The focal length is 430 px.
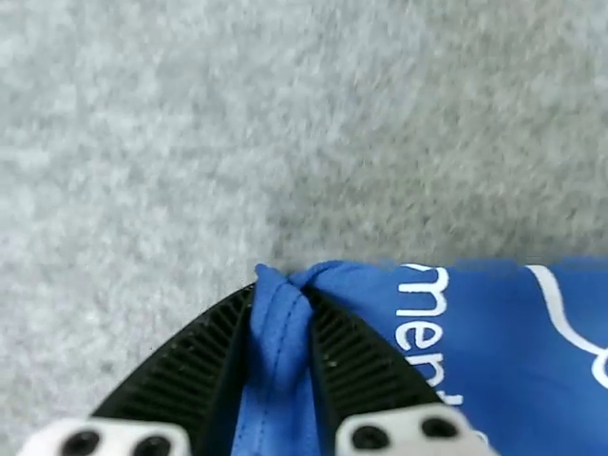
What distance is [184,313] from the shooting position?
0.513 ft

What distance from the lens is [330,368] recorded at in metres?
0.096

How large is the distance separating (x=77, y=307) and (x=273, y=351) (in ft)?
0.270

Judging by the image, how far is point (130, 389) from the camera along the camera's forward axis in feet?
0.287

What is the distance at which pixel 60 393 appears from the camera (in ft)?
0.528

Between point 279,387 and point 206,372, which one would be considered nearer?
point 206,372

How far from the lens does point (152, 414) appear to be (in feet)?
0.267

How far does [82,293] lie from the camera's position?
0.156 meters

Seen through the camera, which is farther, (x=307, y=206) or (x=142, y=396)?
(x=307, y=206)

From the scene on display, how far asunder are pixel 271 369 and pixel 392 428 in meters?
0.049

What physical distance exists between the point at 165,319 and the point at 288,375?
0.060 m

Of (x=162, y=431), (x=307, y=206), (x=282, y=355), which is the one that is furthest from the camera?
(x=307, y=206)

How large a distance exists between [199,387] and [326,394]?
2.6 centimetres

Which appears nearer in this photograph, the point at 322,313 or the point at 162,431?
the point at 162,431

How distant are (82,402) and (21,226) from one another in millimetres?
68

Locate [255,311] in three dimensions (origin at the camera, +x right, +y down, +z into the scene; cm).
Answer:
(-1.0, 2.4, 12.2)

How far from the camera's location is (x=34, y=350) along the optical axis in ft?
0.521

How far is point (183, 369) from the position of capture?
9.4 cm

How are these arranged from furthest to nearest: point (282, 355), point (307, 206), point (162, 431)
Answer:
point (307, 206) → point (282, 355) → point (162, 431)

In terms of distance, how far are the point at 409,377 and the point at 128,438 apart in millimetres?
55

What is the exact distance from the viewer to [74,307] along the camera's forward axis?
157mm

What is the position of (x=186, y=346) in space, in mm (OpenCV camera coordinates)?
(-25, 29, 102)

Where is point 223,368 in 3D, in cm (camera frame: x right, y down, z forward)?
(-1.5, 3.2, 9.5)
